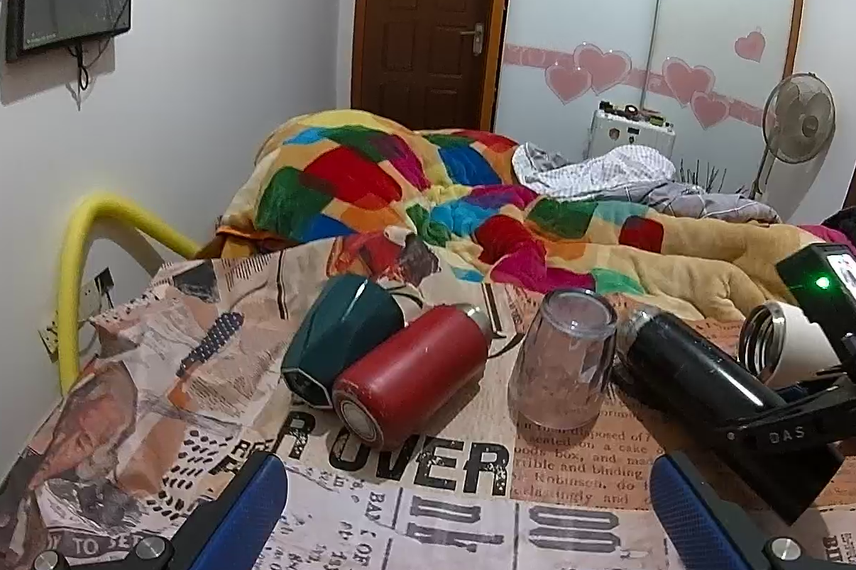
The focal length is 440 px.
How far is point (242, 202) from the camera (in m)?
0.722
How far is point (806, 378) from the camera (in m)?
0.296
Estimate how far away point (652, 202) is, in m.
0.791
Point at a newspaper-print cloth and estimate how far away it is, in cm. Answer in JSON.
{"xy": [440, 556], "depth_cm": 22.7}
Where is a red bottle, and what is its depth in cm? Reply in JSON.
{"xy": [408, 372], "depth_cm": 27.3}
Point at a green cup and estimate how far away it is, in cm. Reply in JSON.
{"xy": [341, 347], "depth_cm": 28.5}
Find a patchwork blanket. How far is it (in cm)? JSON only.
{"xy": [454, 195], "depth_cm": 87.0}
